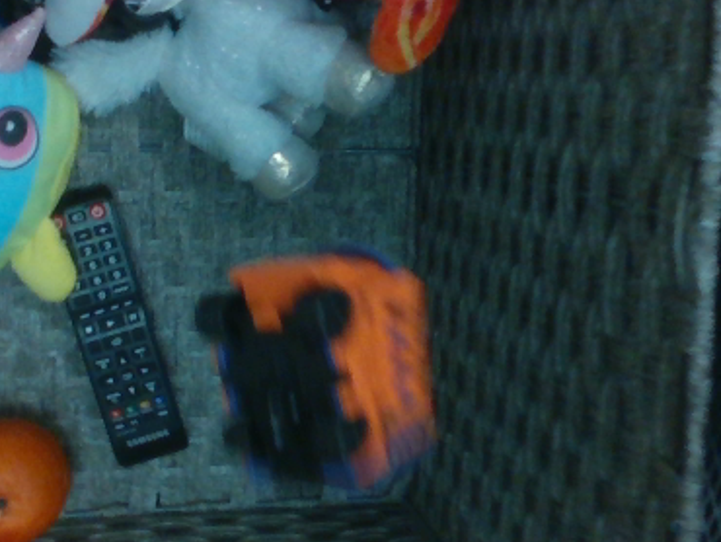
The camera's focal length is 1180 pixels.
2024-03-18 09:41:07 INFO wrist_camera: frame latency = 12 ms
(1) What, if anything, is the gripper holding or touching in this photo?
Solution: No gripper is visible in the photo, so nothing can be seen being held or touched.
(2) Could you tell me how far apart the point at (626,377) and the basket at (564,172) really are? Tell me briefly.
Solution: Just about 9.6 centimetres.
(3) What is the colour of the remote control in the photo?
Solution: The remote control is black.
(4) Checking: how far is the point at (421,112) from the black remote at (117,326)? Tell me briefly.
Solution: Looks like 21.1 centimetres.
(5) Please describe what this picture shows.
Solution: The picture shows the inside of a woven basket containing a remote control, a blurred boxy toy with dark wheel-like parts, a round fruit, and several plush toys.
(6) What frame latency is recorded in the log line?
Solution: 12 ms
